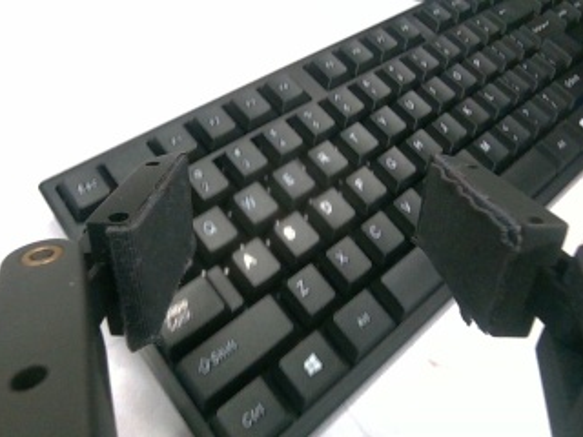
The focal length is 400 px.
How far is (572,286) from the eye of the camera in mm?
72

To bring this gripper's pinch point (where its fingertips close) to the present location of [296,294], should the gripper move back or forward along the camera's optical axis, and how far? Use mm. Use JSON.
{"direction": "forward", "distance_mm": 29}

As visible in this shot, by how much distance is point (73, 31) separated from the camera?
8.02 inches

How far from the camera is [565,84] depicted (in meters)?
0.216

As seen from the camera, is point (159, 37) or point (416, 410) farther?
point (159, 37)

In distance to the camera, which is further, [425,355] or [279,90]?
[279,90]

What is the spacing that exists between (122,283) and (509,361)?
5.94 inches

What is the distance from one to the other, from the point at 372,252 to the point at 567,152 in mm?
119

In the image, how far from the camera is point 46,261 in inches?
2.81

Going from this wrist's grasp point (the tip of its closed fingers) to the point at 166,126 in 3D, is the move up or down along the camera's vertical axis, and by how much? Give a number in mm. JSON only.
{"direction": "up", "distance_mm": 33}

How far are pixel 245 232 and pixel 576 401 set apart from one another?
108 millimetres

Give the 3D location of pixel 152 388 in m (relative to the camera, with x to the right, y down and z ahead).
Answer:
(-0.047, 0.058, 0.132)

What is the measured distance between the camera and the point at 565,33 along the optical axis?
0.240 meters

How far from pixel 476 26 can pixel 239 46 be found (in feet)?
0.441

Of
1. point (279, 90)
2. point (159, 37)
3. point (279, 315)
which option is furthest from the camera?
point (159, 37)

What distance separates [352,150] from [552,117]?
0.369 feet

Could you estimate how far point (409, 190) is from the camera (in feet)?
0.545

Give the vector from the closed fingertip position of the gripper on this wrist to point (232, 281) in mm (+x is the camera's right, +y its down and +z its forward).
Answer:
(-23, 27, 32)

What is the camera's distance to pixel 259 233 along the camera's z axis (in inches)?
5.83

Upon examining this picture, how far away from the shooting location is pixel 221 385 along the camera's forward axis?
0.120m

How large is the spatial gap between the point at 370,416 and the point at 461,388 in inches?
1.49

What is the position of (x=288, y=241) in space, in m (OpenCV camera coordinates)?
(-0.001, 0.008, 0.145)

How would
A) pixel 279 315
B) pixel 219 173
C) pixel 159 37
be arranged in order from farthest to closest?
pixel 159 37
pixel 219 173
pixel 279 315

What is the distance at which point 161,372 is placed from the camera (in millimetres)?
122

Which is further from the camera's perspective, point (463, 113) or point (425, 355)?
point (463, 113)

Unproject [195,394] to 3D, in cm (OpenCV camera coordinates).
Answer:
(-2.9, 5.3, 11.9)

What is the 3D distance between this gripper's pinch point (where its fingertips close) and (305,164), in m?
0.061
